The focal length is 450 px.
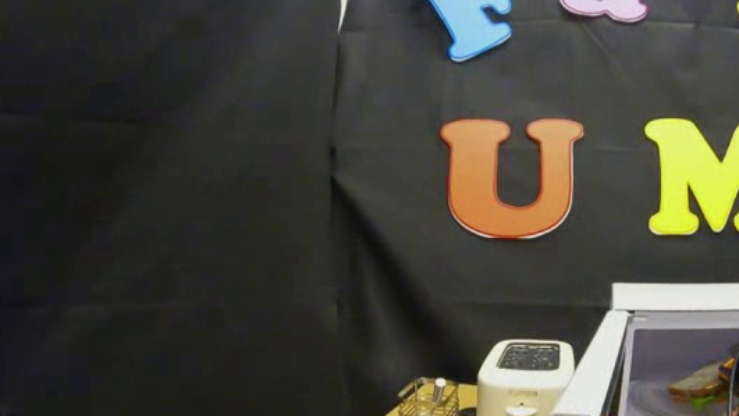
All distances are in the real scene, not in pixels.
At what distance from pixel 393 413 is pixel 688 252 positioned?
68.4cm

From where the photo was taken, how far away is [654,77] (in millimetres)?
804

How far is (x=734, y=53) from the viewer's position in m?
0.710

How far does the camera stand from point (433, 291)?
930 mm

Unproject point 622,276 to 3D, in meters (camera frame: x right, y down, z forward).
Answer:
(0.507, 0.155, 0.784)

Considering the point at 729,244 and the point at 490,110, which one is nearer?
the point at 729,244

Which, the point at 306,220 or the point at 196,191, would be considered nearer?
the point at 196,191

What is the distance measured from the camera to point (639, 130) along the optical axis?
2.654 ft

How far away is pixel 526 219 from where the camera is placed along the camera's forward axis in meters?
0.877

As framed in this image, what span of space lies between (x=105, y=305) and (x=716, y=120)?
1257 mm

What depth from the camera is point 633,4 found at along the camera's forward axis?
0.832 m

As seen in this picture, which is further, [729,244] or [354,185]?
[354,185]

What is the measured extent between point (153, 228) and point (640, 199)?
940mm

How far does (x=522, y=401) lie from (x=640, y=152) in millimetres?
663

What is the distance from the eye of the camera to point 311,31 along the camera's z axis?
981mm

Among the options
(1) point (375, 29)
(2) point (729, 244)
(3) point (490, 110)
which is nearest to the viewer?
(2) point (729, 244)

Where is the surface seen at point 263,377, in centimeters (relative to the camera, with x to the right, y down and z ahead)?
(-22.9, 37.3, 82.1)

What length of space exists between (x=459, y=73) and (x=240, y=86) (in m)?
0.494

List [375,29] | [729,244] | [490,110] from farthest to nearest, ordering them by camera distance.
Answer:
[375,29], [490,110], [729,244]

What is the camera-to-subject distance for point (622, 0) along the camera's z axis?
844 millimetres

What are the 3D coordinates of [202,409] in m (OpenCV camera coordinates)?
(-0.341, 0.411, 0.726)

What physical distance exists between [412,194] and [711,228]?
65.5 centimetres

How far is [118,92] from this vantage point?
26.86 inches
